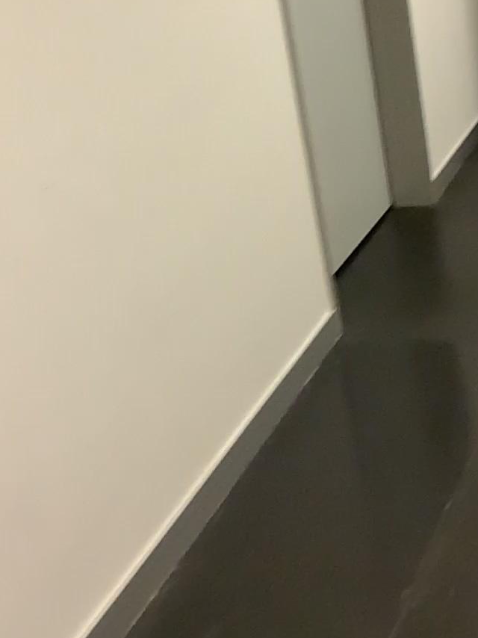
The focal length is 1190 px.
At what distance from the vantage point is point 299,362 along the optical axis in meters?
3.16

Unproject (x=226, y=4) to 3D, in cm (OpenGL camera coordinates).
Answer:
(-3, 74, -273)

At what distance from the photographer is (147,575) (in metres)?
2.42

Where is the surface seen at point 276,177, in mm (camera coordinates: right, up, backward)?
(97, 363, -3054)

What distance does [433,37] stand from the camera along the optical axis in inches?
169

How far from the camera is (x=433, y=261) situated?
12.3 ft

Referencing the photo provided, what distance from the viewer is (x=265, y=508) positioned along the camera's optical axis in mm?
2605

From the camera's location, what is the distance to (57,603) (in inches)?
86.0

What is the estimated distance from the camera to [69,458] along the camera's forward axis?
7.20 ft

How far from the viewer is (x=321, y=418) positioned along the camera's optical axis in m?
2.91

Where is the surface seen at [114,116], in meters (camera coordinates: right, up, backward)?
(-0.24, 0.39, -2.30)

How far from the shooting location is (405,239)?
3.96 metres
